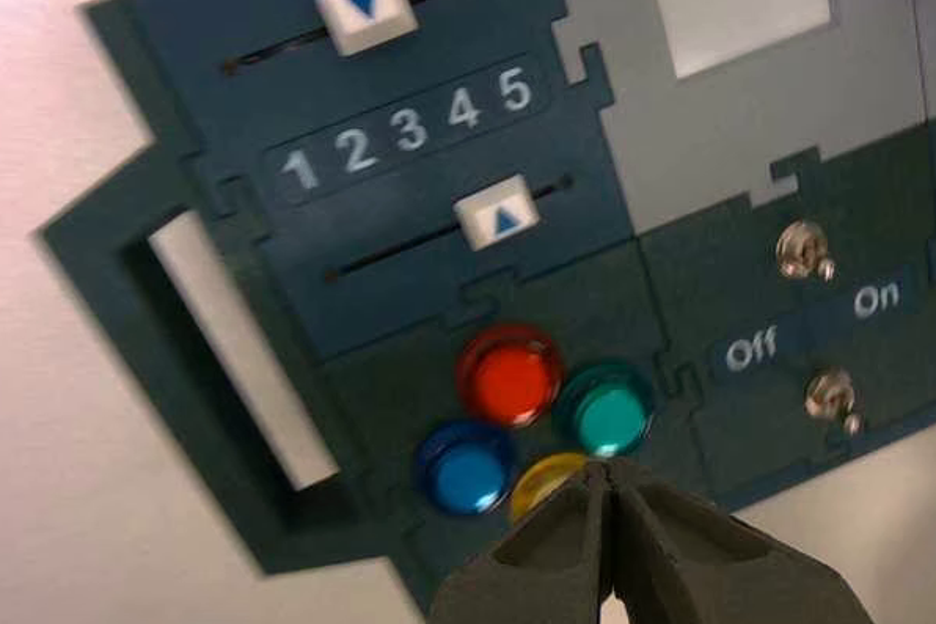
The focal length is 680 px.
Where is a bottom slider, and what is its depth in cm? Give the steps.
Pixel: (497, 219)
Edges: (462, 228), (531, 197)
Apparent span = sqrt((531 - 462)**2 + (228 - 197)**2) = 76 px
Real span ~ 2.0 cm
Depth = focal length * real span / apparent span = 680 * 2.0 / 76 = 17.9 cm
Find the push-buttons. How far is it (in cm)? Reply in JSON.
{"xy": [512, 378], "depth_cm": 19.7}
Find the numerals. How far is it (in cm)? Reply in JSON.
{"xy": [410, 128], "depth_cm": 17.7}
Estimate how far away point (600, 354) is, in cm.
21.1
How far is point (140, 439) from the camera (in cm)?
27.4
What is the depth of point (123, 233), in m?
0.171
